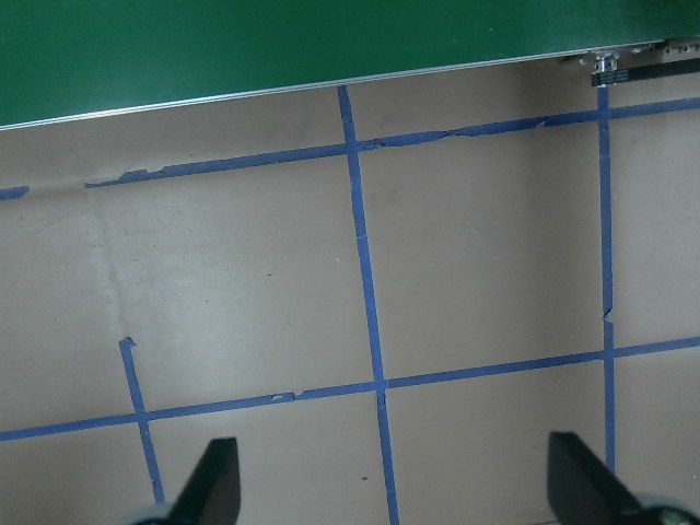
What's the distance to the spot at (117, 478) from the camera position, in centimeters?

53.4

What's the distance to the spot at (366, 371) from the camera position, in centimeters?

51.9

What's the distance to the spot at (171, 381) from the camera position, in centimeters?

51.4

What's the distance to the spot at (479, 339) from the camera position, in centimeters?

51.6

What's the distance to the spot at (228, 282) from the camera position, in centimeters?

49.4

